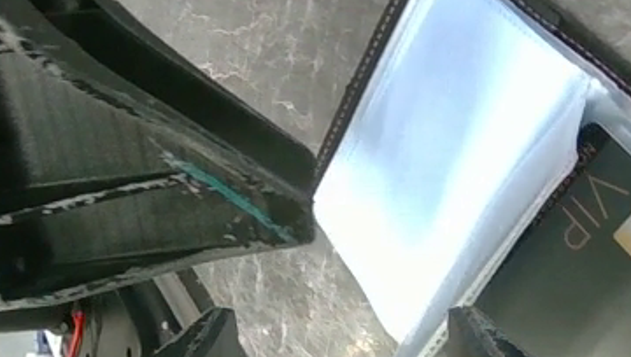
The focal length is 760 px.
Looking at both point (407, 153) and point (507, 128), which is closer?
point (507, 128)

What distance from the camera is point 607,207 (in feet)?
0.544

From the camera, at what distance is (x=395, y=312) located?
221mm

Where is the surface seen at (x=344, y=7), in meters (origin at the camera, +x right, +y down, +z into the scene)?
(0.010, -0.058, 0.262)

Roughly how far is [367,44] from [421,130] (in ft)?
0.166

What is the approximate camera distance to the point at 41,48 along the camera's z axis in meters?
0.166

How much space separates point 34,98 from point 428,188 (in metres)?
0.103

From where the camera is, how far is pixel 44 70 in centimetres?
16.7

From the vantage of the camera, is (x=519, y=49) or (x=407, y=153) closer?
(x=519, y=49)

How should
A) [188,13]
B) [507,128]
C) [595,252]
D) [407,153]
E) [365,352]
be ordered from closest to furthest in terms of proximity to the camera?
[595,252]
[507,128]
[407,153]
[365,352]
[188,13]

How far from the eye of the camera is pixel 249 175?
0.189 m

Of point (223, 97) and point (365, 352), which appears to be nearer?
point (223, 97)

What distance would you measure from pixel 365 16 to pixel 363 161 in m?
0.051

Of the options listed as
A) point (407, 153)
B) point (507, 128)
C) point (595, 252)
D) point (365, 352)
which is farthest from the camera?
point (365, 352)

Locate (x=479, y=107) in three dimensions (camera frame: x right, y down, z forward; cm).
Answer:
(4.3, -1.8, 19.6)

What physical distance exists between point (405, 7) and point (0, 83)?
111 mm

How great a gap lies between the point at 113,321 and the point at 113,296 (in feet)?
0.041

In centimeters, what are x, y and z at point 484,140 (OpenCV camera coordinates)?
(4.4, -0.9, 19.4)

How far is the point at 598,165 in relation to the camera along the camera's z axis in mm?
168

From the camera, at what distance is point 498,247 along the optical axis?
0.624 ft

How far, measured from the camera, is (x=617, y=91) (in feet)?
0.556

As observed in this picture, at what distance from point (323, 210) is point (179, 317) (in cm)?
13.4

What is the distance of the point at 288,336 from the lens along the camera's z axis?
0.920 feet
